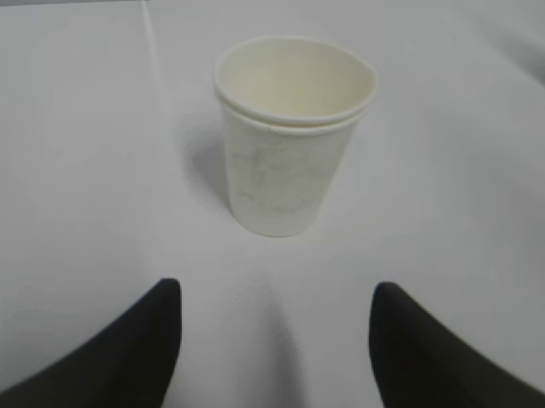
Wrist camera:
upright paper cup visible? Write 1 for yes and 0 for no.
Answer:
1
Does this frame include the table? Write 1 for yes and 0 for no.
Answer:
1
